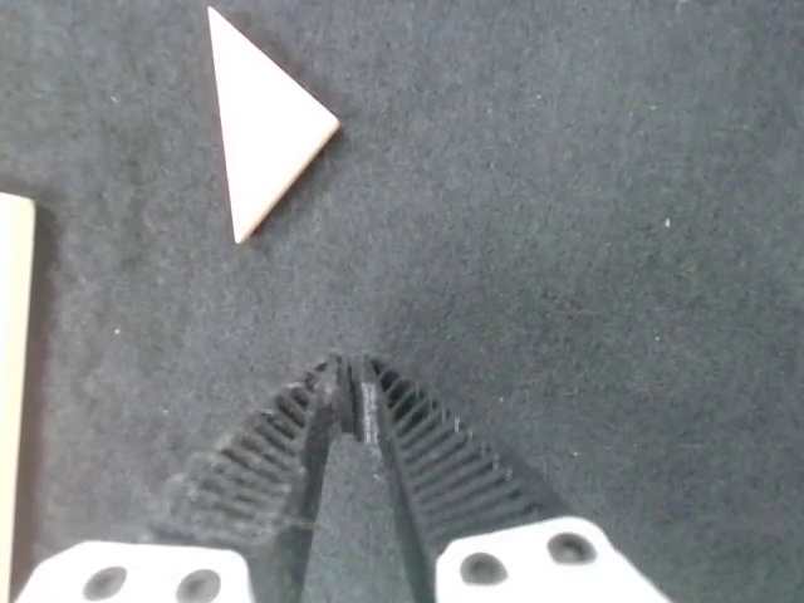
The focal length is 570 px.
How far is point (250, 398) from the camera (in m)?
0.138
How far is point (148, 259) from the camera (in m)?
0.132
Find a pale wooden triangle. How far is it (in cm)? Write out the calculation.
Position in the image: (264, 126)
Edges: (221, 125), (331, 112)
Size in pixels = sqrt((331 - 221)^2 + (125 - 112)^2) = 111 px
Actual size ≈ 2.3 cm
Distance from the camera = focal length * actual size / size in pixels = 570 * 2.3 / 111 = 11.8 cm
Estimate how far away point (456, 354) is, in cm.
13.8
